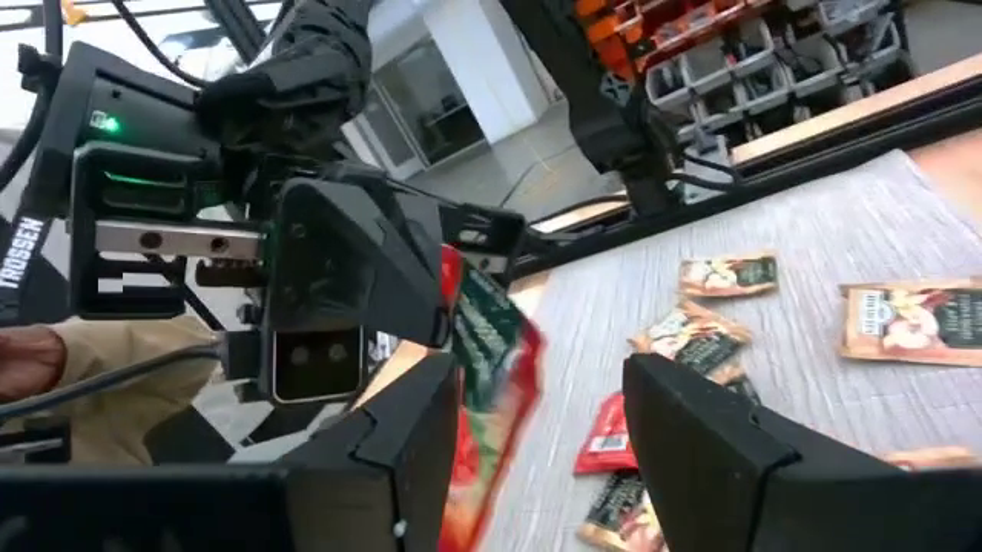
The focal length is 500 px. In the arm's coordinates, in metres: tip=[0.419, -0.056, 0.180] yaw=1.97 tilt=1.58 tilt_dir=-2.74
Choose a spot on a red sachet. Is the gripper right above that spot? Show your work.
Red sachet: at (605, 454)
Where the gripper would land: below the image
Offset right in the image ≈ -0.018 m
Offset up in the image ≈ 0.163 m
Image right, in the arm's axes = (cos(yaw), sin(yaw)) = (cos(1.97), sin(1.97)) = (-0.389, 0.921)
Image up, in the arm's axes = (-sin(yaw), cos(yaw)) = (-0.921, -0.389)
Move = offset right · image right + offset up · image up = -0.018 · (-0.389, 0.921) + 0.163 · (-0.921, -0.389) = (-0.143, -0.080) m
Goal = tip + move = (0.419, -0.056) + (-0.143, -0.080) = (0.276, -0.136) m
Length of the move = √((-0.143)² + (-0.080)²) = 0.164 m
Lined up (within 0.02 m)? 0.164 ≥ 0.02, so no
